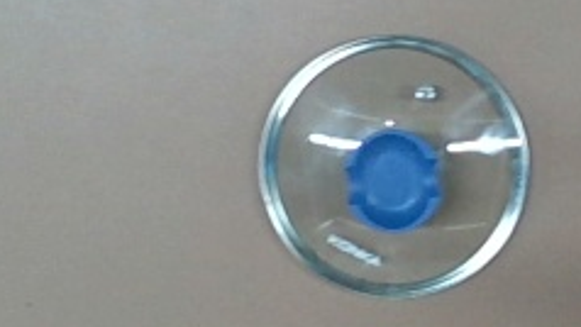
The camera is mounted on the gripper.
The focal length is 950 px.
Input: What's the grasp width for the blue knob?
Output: Approximately 2.1 inches
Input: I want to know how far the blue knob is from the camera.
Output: Approximately 22.4 inches
